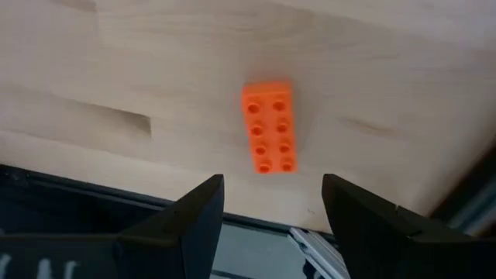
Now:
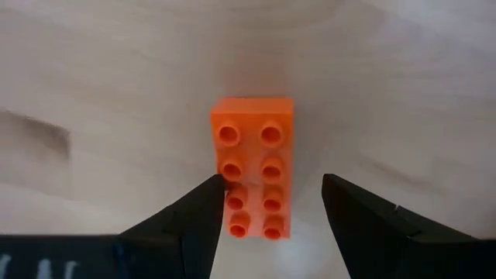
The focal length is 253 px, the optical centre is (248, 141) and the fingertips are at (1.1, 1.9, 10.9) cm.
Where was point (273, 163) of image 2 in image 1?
[282, 123]
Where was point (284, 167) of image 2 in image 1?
[289, 125]
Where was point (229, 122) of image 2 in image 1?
[253, 102]
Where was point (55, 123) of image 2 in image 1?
[140, 113]
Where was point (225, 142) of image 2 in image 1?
[252, 114]
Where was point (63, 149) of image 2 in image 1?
[147, 128]
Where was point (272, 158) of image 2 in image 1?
[281, 120]
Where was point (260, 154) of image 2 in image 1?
[273, 119]
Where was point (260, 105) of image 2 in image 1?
[269, 87]
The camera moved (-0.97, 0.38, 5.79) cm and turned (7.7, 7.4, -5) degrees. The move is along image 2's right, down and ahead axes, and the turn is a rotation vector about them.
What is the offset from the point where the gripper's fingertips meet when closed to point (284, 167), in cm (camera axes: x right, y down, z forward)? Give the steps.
In image 1: (289, 125)
Lens distortion: small
With the camera's turn undone = (289, 125) rotated by (-7.7, -7.4, 5) degrees = (256, 161)
Shift in x = 256 - 284 = -28 px
Pixels from centre = 256 - 248 = 8 px
Depth = (focal length * move right - pixels from centre * move ahead) / shift = (253 * (-0.97) - 8 * 5.79) / (-28) = (-245.41 - 46.32) / (-28) = -291.73 / (-28) = 10.4 cm
Right of the camera = (x - centre x) * depth / focal length = (284 - 248) * 10.4 / 253 = 1.5 cm
Down from the camera = (y - centre y) * depth / focal length = (167 - 141) * 10.4 / 253 = 1.1 cm
Offset = (right, down, depth) - fingertips = (1.5, 1.1, 10.4) - (1.1, 1.9, 10.9) = (0.4, -0.8, -0.5) cm
If I closed now, would that point be between the fingertips? yes
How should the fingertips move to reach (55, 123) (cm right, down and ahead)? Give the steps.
In image 1: (140, 113)
Lens distortion: small
With the camera's turn undone = (140, 113) rotated by (-7.7, -7.4, 5) degrees = (102, 135)
Shift in x = 102 - 55 = 47 px
Pixels from centre = 102 - 248 = -146 px
Depth = (focal length * move right - pixels from centre * move ahead) / shift = (253 * (-0.97) - (-146) * 5.79) / 47 = (-245.41 - (-845.34)) / 47 = 599.93 / 47 = 12.8 cm
Right of the camera = (x - centre x) * depth / focal length = (55 - 248) * 12.8 / 253 = -9.8 cm
Down from the camera = (y - centre y) * depth / focal length = (123 - 141) * 12.8 / 253 = -0.9 cm
Offset = (right, down, depth) - fingertips = (-9.8, -0.9, 12.8) - (1.1, 1.9, 10.9) = (-10.9, -2.8, 1.9) cm
If I closed now, would that point be between the fingertips? no
